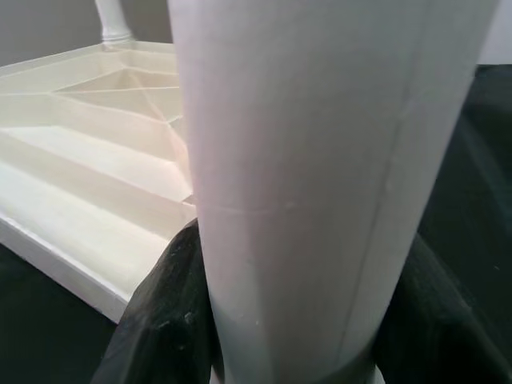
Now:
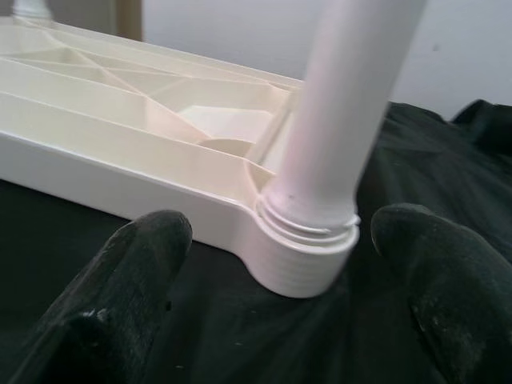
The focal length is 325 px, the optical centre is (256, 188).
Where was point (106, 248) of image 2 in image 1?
on the gripper
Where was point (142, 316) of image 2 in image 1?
on the gripper
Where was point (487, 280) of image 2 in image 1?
on the gripper
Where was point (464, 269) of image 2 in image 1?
on the gripper
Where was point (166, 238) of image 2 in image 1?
on the gripper
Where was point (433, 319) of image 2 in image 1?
on the gripper
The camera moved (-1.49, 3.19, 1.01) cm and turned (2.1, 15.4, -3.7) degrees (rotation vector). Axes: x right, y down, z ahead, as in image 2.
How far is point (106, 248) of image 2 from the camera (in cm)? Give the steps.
Match in image 1: it moves with the camera, so can't triangulate
Depth ~ 7.2 cm
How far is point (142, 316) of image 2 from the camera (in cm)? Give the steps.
Match in image 1: it moves with the camera, so can't triangulate
Depth ~ 6.5 cm
